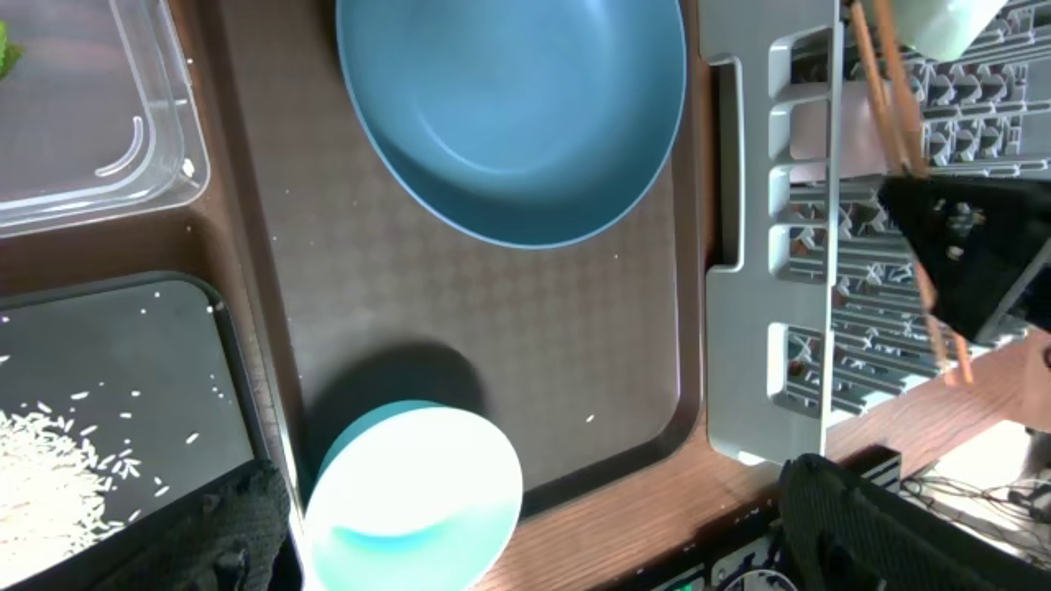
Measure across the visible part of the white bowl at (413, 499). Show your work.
True size ≈ 12.1 cm
Edge pixels: (311, 495), (521, 495)
Size in the image = 521 - 311 = 210 px
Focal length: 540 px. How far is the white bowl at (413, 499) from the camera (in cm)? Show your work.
Distance = focal length · true size / size in the image = 540 · 12.1 / 210 = 31.1 cm
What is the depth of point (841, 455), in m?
0.569
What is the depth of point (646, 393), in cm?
41.4
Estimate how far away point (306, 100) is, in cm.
27.3
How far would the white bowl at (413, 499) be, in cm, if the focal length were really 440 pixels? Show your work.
Distance = focal length · true size / size in the image = 440 · 12.1 / 210 = 25.4 cm
